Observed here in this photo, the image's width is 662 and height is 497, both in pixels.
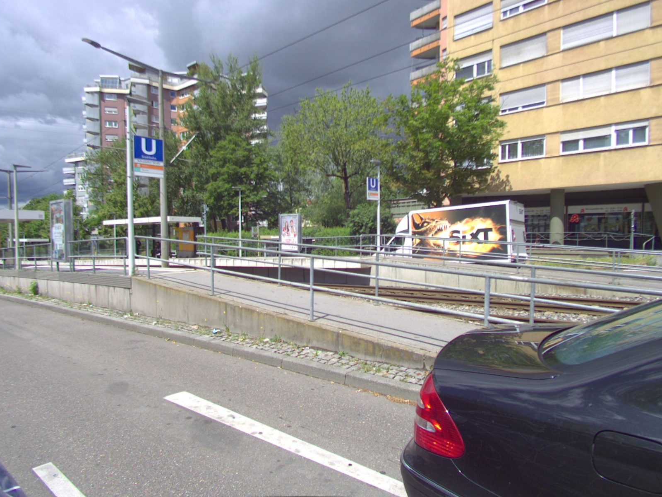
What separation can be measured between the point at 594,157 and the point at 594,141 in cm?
99

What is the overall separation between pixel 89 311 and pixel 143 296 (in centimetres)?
218

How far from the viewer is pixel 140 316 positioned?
8.65 metres

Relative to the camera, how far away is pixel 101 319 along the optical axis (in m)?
8.64

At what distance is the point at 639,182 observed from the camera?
2224 centimetres

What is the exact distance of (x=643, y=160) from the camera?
21163 mm

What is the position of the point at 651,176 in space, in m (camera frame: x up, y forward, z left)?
(3.40, 20.99, -15.43)

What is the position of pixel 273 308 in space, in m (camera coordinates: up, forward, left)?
(-0.92, 6.47, 0.92)

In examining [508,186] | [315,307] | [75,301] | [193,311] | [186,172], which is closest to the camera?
[315,307]

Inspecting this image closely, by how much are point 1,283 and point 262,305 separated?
1649cm

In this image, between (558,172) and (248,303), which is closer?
(248,303)

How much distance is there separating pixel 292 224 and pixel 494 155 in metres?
11.2

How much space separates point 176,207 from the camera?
56.6 m

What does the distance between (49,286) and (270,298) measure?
31.4 feet

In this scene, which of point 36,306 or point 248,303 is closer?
point 248,303

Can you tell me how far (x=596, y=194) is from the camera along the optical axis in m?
26.0

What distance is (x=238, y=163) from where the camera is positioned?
49.4 meters

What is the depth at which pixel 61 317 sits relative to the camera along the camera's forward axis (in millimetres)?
9628

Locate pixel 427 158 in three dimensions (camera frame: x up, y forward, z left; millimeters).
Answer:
(4924, 23484, -5369)

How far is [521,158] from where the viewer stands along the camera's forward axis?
81.6 ft

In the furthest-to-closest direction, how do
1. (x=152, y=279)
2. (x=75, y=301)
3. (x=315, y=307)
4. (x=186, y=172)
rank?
(x=186, y=172), (x=75, y=301), (x=152, y=279), (x=315, y=307)

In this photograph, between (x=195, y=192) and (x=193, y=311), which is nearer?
(x=193, y=311)

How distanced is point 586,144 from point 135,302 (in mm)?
23822
